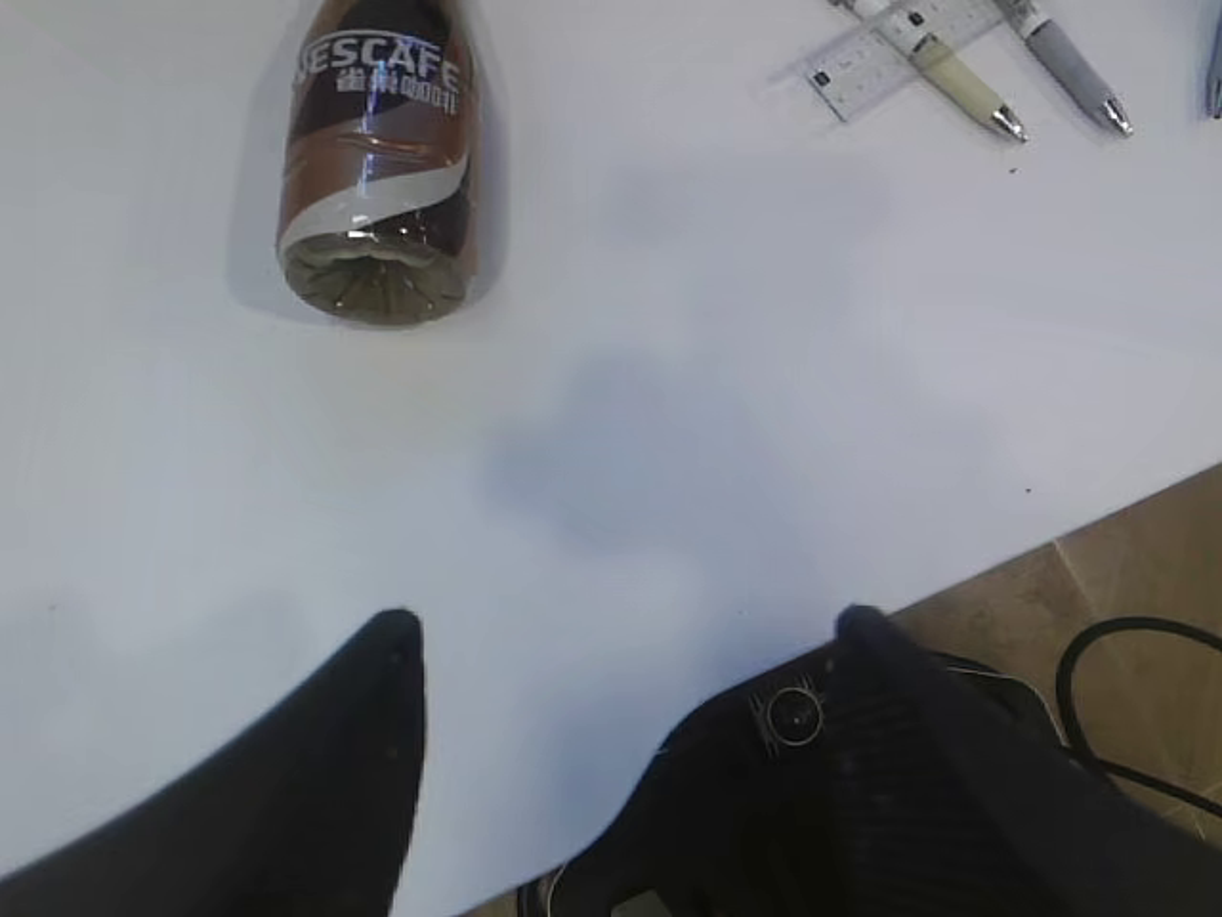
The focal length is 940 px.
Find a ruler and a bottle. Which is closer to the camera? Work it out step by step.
Ruler: at (860, 67), depth ≈ 36.5 cm
Bottle: at (375, 247), depth ≈ 26.2 cm
Comparison: 26.2 < 36.5
Closer to the camera: bottle
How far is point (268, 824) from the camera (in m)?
0.073
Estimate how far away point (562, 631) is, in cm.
29.8
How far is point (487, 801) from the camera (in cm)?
28.3
